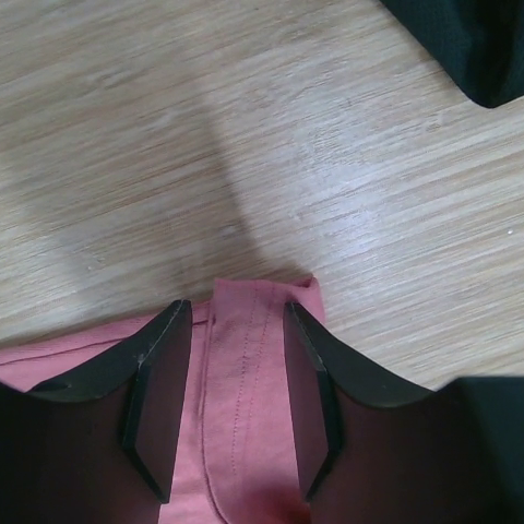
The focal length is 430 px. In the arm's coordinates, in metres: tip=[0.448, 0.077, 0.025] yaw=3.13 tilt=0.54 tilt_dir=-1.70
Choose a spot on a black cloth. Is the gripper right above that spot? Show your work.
Black cloth: at (504, 49)
Going straight down, the gripper lands at: (233, 304)
Gap right in the image ≈ 0.071 m
Gap up in the image ≈ 0.083 m
Image right, in the arm's axes = (cos(yaw), sin(yaw)) = (cos(3.13), sin(3.13)) = (-1.000, 0.012)
Image up, in the arm's axes = (-sin(yaw), cos(yaw)) = (-0.012, -1.000)
Move = gap right · image right + gap up · image up = 0.071 · (-1.000, 0.012) + 0.083 · (-0.012, -1.000) = (-0.072, -0.082) m
Goal = tip + move = (0.448, 0.077) + (-0.072, -0.082) = (0.376, -0.005) m
Length of the move = √((-0.072)² + (-0.082)²) = 0.109 m
Lined up (within 0.02 m)? 0.109 ≥ 0.02, so no
